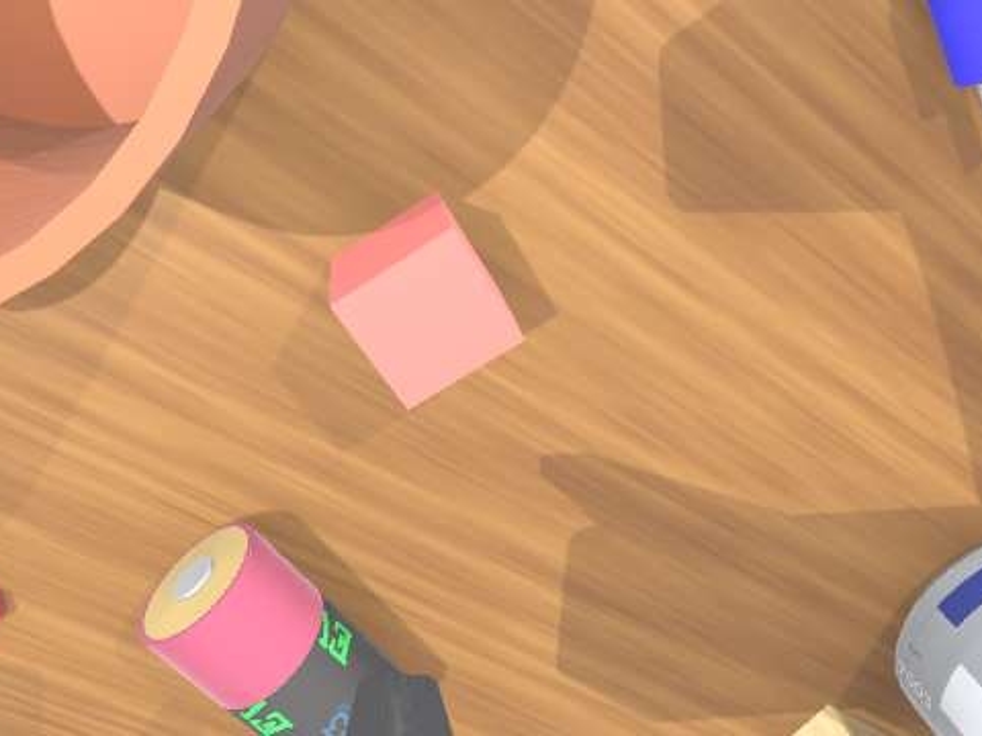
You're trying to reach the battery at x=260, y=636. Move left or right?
Hmm, left.
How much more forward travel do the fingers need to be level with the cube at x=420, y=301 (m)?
Approx. 0.060 meters.
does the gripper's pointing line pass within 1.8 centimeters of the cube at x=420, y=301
No.
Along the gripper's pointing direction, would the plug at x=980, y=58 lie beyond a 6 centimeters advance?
Yes.
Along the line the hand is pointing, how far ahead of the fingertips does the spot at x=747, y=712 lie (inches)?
3.4 inches more.
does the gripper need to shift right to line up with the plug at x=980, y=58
Yes.
